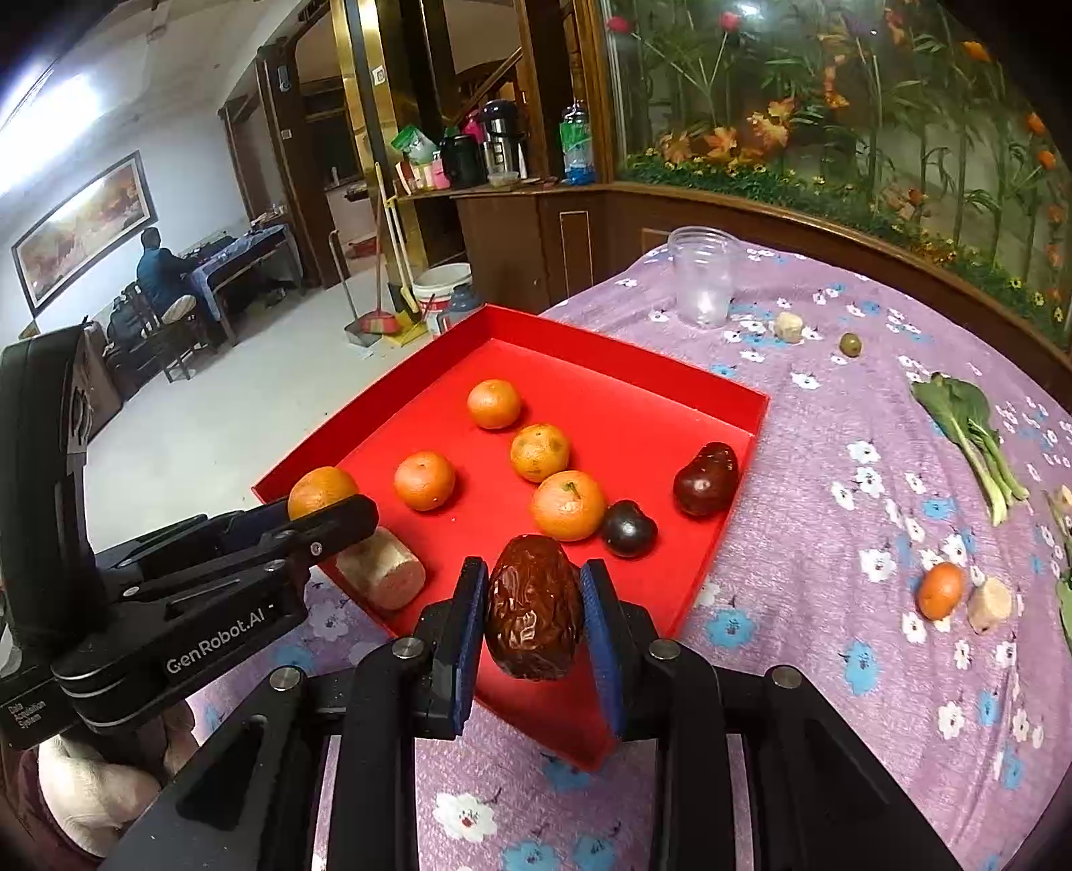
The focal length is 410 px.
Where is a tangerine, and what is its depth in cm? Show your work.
Position in the image: (567, 506)
Endpoints: (534, 520), (602, 493)
Span in the image = √((602 - 534)² + (520 - 493)²) = 73 px
Actual span ≈ 3.6 cm
Distance = focal length · actual span / span in the image = 410 · 3.6 / 73 = 20.2 cm
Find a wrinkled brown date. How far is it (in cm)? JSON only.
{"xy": [534, 624], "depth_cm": 9.9}
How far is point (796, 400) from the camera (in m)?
0.274
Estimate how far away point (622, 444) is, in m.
0.254
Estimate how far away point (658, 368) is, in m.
0.269
